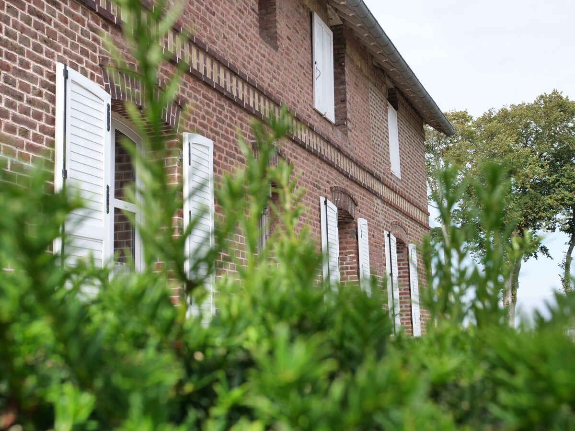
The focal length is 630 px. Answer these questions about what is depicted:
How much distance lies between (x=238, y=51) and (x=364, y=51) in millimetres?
5963

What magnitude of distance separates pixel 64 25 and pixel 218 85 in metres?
2.38

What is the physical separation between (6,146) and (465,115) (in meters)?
33.5

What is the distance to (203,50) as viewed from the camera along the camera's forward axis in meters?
6.88

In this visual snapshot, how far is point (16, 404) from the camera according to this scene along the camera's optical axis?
708 mm

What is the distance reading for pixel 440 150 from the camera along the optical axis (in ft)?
116

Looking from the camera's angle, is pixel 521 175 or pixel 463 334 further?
pixel 521 175

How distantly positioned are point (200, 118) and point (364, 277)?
5.85 m

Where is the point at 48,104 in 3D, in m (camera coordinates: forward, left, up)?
(4.66, 1.78, 0.83)

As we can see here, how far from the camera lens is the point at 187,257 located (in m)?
0.83

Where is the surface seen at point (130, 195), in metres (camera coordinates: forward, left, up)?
(0.81, 0.20, 0.03)

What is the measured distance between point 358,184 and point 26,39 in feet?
25.7

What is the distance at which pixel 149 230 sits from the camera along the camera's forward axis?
78 centimetres

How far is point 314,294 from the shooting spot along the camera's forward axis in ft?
3.01

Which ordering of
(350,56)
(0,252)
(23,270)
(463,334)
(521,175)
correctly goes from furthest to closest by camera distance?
1. (521,175)
2. (350,56)
3. (463,334)
4. (0,252)
5. (23,270)

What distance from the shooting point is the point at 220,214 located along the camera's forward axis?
6.79 m

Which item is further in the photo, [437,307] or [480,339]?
[437,307]

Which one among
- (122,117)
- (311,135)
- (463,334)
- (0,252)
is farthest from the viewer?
(311,135)

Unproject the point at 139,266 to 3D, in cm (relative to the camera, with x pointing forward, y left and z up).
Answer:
(620, 147, -50)

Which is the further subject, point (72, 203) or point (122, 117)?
point (122, 117)

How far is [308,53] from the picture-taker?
33.3 feet

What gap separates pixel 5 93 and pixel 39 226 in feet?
13.4

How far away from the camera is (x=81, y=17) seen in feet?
16.8
